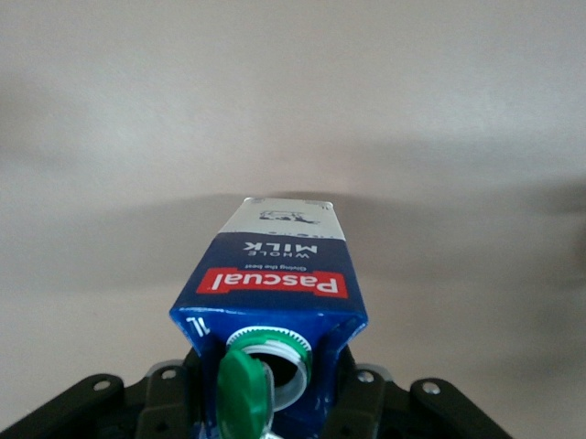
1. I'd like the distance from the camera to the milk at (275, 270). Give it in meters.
0.154 meters.
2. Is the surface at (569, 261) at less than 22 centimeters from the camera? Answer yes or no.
No.
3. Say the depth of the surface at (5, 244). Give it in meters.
0.370 meters.
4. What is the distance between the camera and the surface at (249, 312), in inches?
4.8 inches.
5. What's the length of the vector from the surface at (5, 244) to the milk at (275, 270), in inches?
14.4 inches.
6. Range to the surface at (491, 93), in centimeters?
35.3 centimeters.
